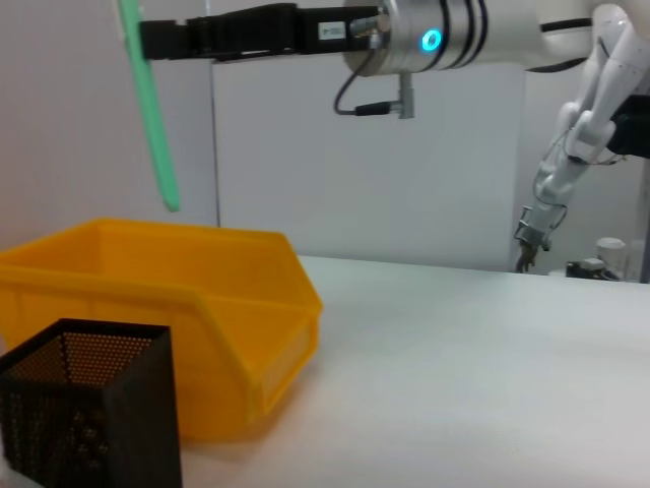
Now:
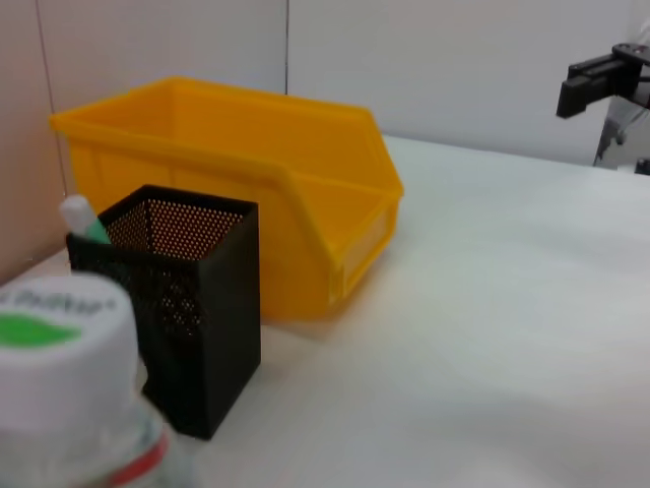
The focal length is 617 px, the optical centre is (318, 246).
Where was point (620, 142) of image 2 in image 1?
[546, 249]
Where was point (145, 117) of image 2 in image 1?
[71, 254]
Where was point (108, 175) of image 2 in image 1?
[29, 312]
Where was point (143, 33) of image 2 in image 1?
[72, 177]
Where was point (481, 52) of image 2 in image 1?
[395, 176]
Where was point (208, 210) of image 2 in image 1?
[121, 339]
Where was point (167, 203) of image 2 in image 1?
[82, 335]
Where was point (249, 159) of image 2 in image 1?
[163, 286]
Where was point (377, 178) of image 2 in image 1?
[296, 296]
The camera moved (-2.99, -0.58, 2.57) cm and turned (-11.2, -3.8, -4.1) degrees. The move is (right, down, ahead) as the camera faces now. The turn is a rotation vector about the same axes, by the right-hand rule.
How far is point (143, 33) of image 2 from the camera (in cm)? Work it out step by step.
Match in image 1: (72, 177)
Lens distortion: small
Without the rotation = (72, 177) rotated by (11.2, 3.8, 4.1) degrees = (119, 37)
Parallax in x = 119 - 143 = -24 px
Pixels from centre = 119 - 318 = -199 px
Depth = (focal length * move right - pixels from centre * move ahead) / parallax = (617 * (-2.99) - (-199) * 2.57) / (-24) = (-1844.83 - (-511.43)) / (-24) = -1333.4 / (-24) = 55.6 cm
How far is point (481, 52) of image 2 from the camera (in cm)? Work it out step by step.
Match in image 1: (395, 176)
Lens distortion: small
Without the rotation = (395, 176) rotated by (11.2, 3.8, 4.1) degrees = (451, 56)
Parallax in x = 451 - 481 = -30 px
Pixels from centre = 451 - 318 = 133 px
Depth = (focal length * move right - pixels from centre * move ahead) / parallax = (617 * (-2.99) - 133 * 2.57) / (-30) = (-1844.83 - 341.81) / (-30) = -2186.64 / (-30) = 72.9 cm
